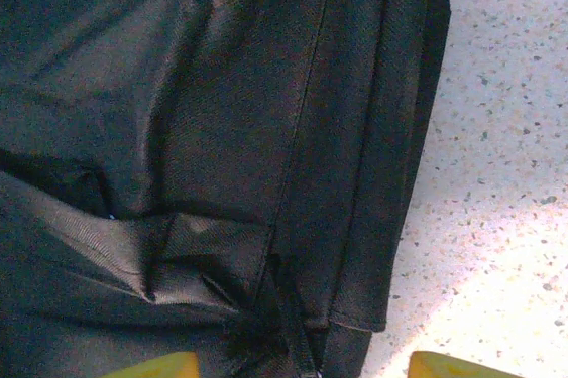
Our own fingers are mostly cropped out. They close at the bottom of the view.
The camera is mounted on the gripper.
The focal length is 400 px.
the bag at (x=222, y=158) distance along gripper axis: 11.1 cm
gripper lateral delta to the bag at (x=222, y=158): left: 3.7 cm
